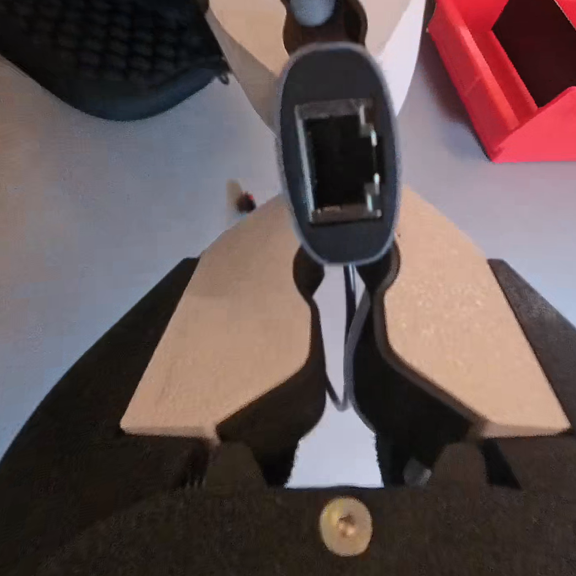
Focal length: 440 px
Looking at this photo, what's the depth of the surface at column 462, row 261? About 0.091 m
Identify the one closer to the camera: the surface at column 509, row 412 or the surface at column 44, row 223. The surface at column 509, row 412
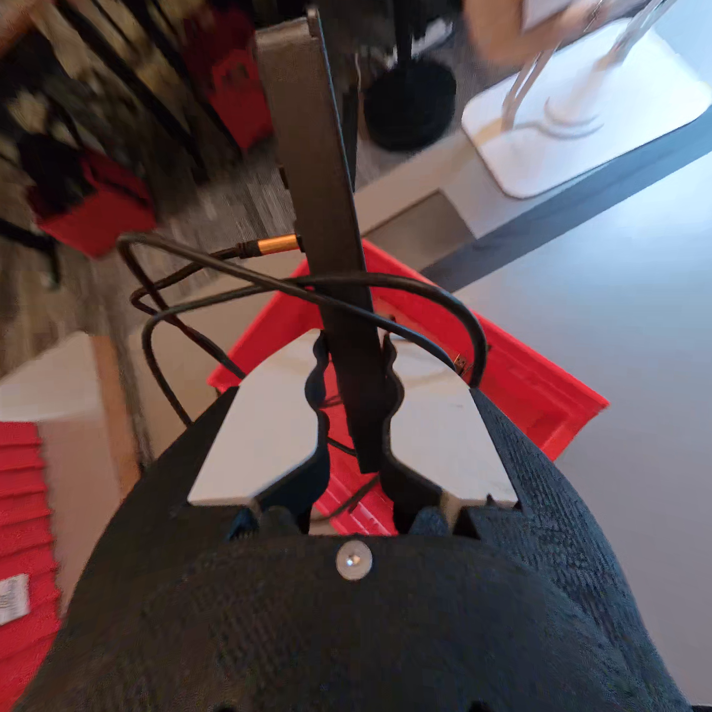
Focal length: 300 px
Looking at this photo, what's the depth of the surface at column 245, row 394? About 0.091 m
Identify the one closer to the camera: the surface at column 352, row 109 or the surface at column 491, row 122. The surface at column 491, row 122
